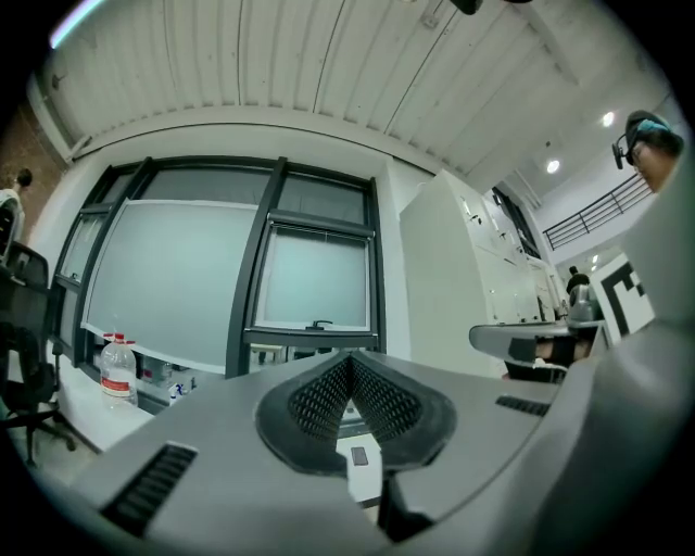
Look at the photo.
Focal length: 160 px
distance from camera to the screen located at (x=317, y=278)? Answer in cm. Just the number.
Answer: 116
